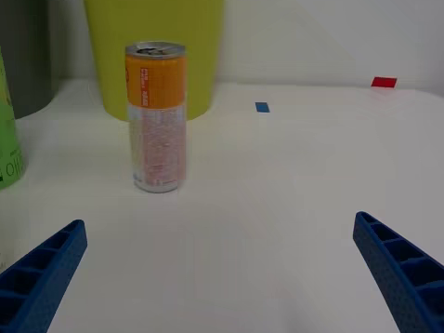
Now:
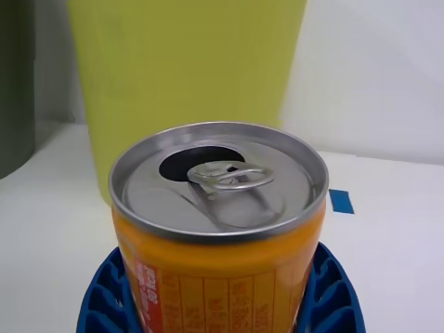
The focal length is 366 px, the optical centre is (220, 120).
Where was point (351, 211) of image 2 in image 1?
[268, 111]
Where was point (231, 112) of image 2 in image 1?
[188, 48]
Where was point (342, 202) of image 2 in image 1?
[262, 107]
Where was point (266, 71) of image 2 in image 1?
[205, 23]
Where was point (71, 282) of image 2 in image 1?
[106, 149]
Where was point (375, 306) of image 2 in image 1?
[275, 146]
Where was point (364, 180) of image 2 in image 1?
[278, 96]
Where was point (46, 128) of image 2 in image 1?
[54, 83]
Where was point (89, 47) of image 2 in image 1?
[101, 15]
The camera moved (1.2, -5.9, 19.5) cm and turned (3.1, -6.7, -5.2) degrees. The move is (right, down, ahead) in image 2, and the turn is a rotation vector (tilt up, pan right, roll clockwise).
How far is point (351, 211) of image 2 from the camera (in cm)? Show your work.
Same point in image 1: (268, 111)
Lens distortion: small
With the camera's turn undone = (268, 111) rotated by (-3.1, 6.7, 5.2) degrees = (312, 137)
Shift in y = 137 - 211 = -74 px
Pixels from centre = 137 - 120 = 17 px
Depth = (focal length * move down - pixels from centre * move ahead) / shift = (366 * (-5.9) - 17 * 19.5) / (-74) = (-2159.4 - 331.5) / (-74) = -2490.9 / (-74) = 33.7 cm
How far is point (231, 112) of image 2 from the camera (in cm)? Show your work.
Same point in image 1: (188, 48)
Lens distortion: small
With the camera's turn undone = (188, 48) rotated by (-3.1, 6.7, 5.2) degrees = (237, 68)
Shift in y = 68 - 112 = -44 px
Pixels from centre = 68 - 120 = -52 px
Depth = (focal length * move down - pixels from centre * move ahead) / shift = (366 * (-5.9) - (-52) * 19.5) / (-44) = (-2159.4 - (-1014)) / (-44) = -1145.4 / (-44) = 26.0 cm
